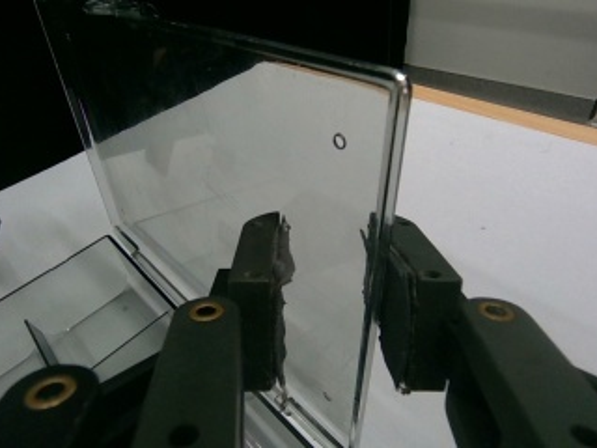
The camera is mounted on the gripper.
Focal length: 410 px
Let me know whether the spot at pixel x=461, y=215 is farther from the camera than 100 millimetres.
Yep
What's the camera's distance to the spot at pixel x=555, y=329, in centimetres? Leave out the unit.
20.3
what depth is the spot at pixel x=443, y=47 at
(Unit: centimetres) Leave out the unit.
150.8
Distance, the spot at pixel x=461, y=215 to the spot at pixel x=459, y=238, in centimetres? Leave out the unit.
2.1
